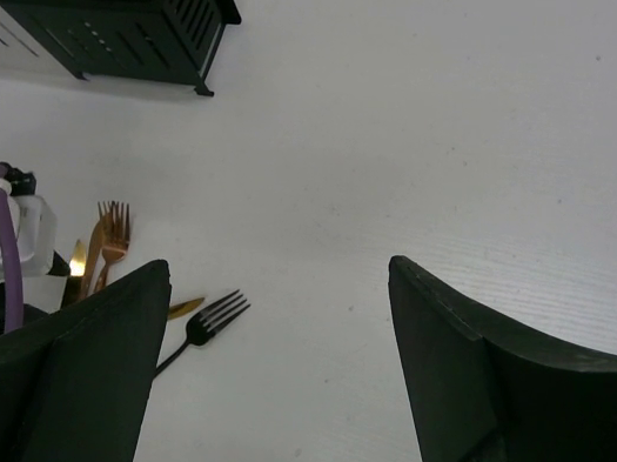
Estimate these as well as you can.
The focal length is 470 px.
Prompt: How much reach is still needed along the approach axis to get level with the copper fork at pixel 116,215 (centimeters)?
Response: 22.3 cm

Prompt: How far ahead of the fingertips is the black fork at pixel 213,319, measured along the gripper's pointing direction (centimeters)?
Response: 10.9 cm

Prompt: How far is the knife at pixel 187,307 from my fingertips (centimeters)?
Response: 30.9 cm

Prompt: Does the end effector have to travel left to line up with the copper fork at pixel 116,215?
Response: yes

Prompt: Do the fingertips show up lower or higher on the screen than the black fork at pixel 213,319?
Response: higher

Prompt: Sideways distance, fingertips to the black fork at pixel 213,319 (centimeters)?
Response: left 6.7 cm

